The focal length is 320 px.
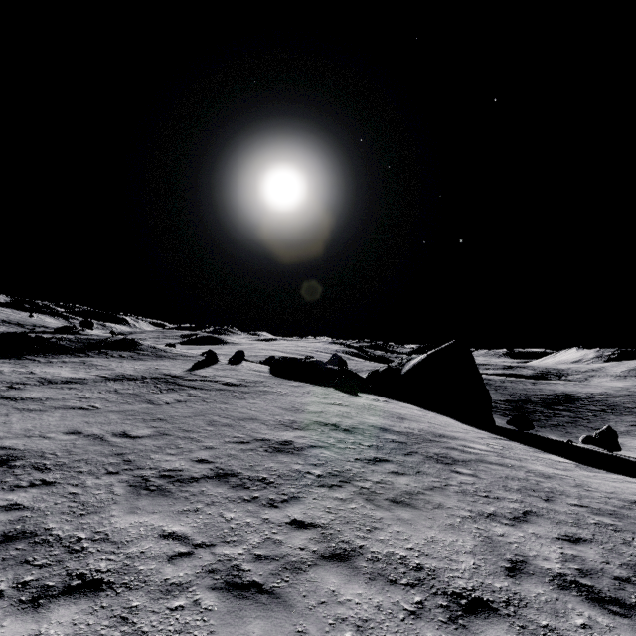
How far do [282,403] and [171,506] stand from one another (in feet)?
36.1

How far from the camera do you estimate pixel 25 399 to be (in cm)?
1481

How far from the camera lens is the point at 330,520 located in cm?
685

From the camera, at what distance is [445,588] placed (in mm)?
5137

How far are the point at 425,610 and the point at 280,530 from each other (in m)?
2.88

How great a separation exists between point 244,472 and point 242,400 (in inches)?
363

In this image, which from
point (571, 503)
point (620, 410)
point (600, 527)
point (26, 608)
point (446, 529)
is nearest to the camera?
point (26, 608)

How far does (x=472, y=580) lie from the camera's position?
536 centimetres

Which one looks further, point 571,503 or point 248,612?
point 571,503

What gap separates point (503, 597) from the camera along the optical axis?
504cm

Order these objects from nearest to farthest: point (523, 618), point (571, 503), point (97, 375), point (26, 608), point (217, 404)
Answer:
point (26, 608) → point (523, 618) → point (571, 503) → point (217, 404) → point (97, 375)

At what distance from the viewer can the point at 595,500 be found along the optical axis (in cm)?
892

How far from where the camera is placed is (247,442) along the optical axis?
11289mm

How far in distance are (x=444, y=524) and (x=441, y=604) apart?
7.84 ft

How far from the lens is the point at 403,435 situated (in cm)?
1392

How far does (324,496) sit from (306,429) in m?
5.66

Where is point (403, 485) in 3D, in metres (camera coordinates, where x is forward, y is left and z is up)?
(8.82, -2.38, -4.64)

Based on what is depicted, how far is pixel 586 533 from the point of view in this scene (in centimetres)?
712

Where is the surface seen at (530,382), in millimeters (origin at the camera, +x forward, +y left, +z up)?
(72562, -48413, -14626)

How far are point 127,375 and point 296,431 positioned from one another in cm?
1649

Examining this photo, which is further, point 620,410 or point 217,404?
point 620,410

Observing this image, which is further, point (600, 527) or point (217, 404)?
point (217, 404)

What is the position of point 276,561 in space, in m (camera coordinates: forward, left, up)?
(5.48, 0.71, -4.20)
